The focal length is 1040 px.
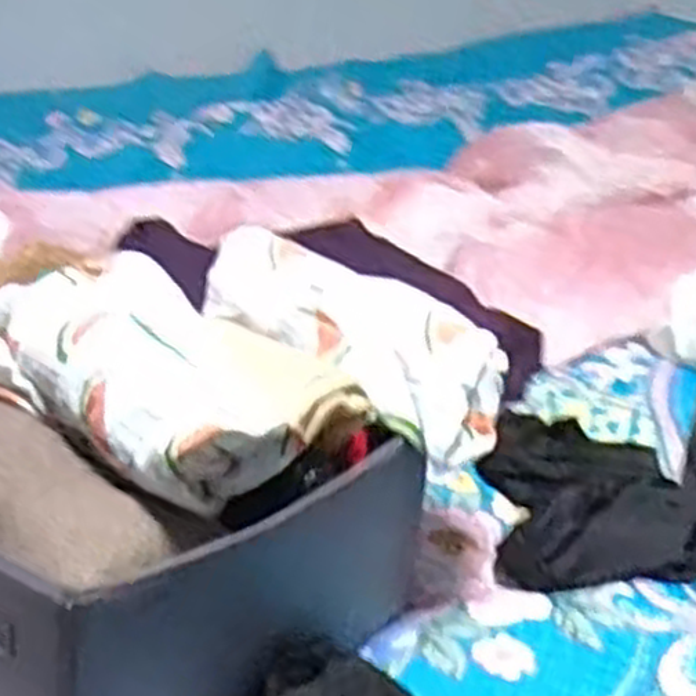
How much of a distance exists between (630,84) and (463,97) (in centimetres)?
33.2

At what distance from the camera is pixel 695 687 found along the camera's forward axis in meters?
0.75

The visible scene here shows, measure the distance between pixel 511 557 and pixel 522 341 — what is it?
357mm

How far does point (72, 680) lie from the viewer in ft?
1.78

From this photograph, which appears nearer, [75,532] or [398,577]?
[75,532]

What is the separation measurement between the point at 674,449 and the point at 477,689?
1.322 ft

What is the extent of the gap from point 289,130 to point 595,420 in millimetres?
993

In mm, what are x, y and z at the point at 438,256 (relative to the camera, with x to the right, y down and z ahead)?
(108, -110, 1312)

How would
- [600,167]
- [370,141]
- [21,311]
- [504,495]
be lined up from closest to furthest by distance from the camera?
[21,311], [504,495], [600,167], [370,141]

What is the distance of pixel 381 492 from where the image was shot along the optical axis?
737mm

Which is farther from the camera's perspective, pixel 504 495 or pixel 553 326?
pixel 553 326

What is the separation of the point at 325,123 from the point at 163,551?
55.17 inches

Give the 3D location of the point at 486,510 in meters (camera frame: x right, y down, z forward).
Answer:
(0.122, 0.144, 0.929)

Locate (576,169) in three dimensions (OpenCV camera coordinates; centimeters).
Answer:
(31.3, -24.3, 152.3)

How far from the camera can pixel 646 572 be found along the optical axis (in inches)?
34.18

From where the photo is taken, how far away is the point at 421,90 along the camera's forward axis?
2.10 metres

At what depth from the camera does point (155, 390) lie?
2.033ft

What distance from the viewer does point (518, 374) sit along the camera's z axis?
1159 millimetres

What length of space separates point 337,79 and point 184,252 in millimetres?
1016

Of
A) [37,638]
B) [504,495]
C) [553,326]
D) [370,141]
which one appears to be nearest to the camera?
[37,638]

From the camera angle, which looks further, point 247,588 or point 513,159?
point 513,159

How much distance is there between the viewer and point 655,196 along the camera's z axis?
4.867 feet

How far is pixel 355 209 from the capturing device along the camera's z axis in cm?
139.8
